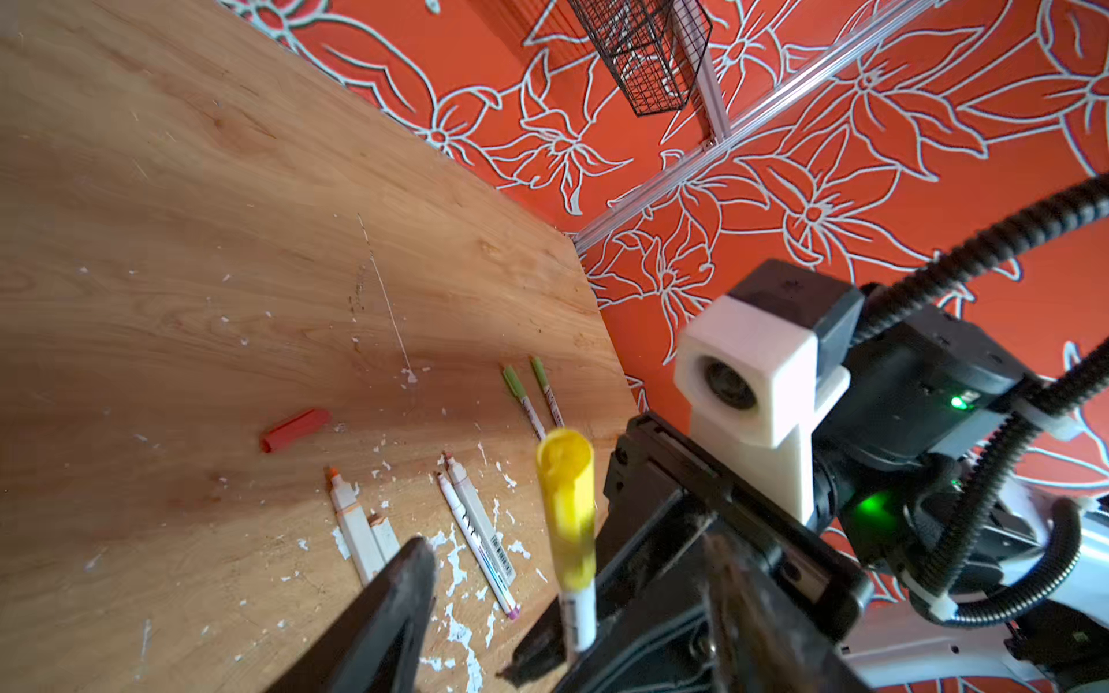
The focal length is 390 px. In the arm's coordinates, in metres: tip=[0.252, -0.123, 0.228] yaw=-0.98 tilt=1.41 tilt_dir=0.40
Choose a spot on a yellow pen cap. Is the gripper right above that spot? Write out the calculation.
Yellow pen cap: at (572, 480)
Spot straight below the gripper: (205, 689)
Error right in the image ≈ -0.017 m, after correcting for the viewing angle (in raw pixels, the point is right of the landing spot)
Error up in the image ≈ 0.005 m
Image right, in the arm's axes = (cos(yaw), sin(yaw)) = (cos(-0.98), sin(-0.98)) = (0.557, -0.830)
Image up, in the arm's axes = (-sin(yaw), cos(yaw)) = (0.830, 0.557)
Move = error right · image right + error up · image up = -0.017 · (0.557, -0.830) + 0.005 · (0.830, 0.557) = (-0.005, 0.017) m
New position = tip + move = (0.252, -0.123) + (-0.005, 0.017) = (0.247, -0.106) m
Distance to move = √((-0.005)² + 0.017²) = 0.018 m
Lined up (within 0.02 m)? 0.018 < 0.02, so yes
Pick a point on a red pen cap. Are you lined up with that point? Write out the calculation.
Red pen cap: at (298, 427)
Spot straight below the gripper: (205, 689)
Error right in the image ≈ -0.023 m, after correcting for the viewing angle (in raw pixels, the point is right of the landing spot)
Error up in the image ≈ 0.122 m
Image right, in the arm's axes = (cos(yaw), sin(yaw)) = (cos(-0.98), sin(-0.98)) = (0.557, -0.830)
Image up, in the arm's axes = (-sin(yaw), cos(yaw)) = (0.830, 0.557)
Move = error right · image right + error up · image up = -0.023 · (0.557, -0.830) + 0.122 · (0.830, 0.557) = (0.088, 0.087) m
New position = tip + move = (0.252, -0.123) + (0.088, 0.087) = (0.340, -0.036) m
Distance to move = √(0.088² + 0.087²) = 0.124 m
Lined up (within 0.02 m)? 0.124 ≥ 0.02, so no
